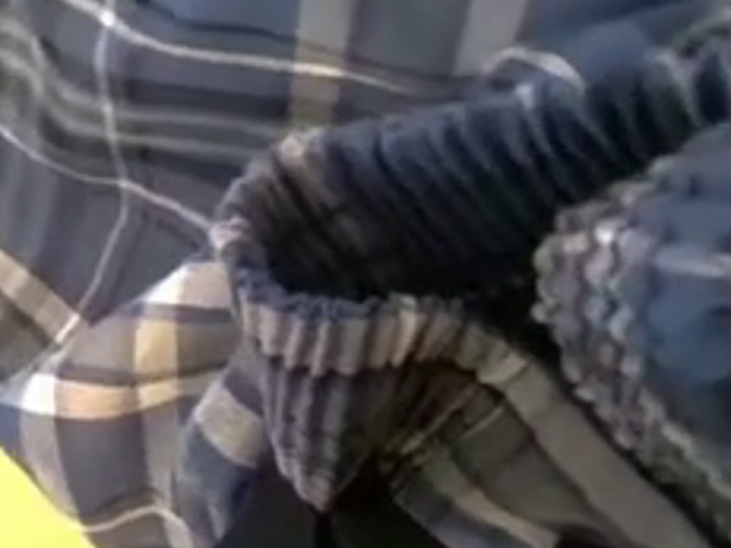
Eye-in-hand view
The distance from the camera to point 495,362 is one hundred three millimetres.
Point 609,441 lies at roughly one hundred four millimetres from the camera.
The image puts point 302,33 at a depth of one hundred thirty-two millimetres.
Measured in 3D, the distance from point 498,229 to the plaid shirt at 121,61 is sixty-one millimetres.
Weighing point 327,470 against point 55,68 for camera distance, the nearer is point 327,470.
The distance between the lens and the plaid shirt at 121,61 is one hundred forty millimetres.
